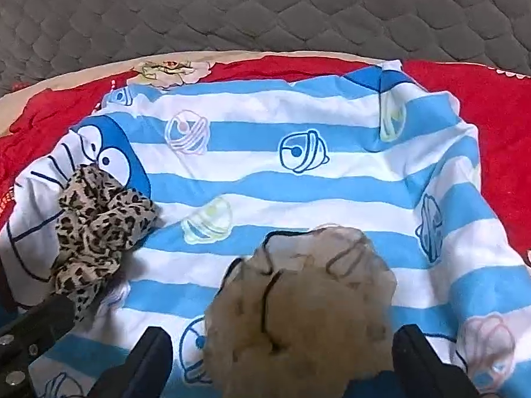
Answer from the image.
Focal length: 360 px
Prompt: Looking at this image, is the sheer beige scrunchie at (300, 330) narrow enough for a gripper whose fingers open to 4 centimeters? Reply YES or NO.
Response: NO

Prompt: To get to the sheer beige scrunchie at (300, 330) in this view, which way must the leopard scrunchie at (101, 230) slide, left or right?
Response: right

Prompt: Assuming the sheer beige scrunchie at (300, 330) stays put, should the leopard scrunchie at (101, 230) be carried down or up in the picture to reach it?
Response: down

